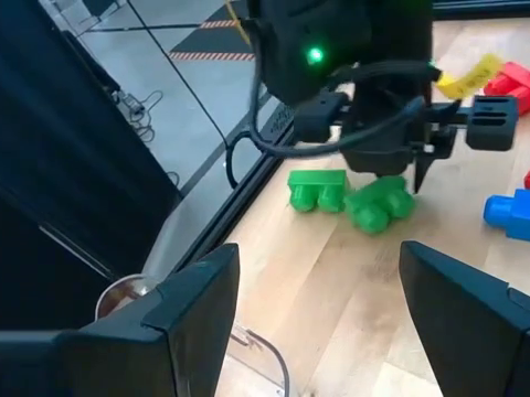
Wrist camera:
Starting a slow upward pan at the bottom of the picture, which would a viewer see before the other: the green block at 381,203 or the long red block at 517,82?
the green block
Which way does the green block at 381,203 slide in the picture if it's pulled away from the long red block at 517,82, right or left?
left
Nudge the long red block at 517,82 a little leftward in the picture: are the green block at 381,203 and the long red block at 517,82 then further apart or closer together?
closer together
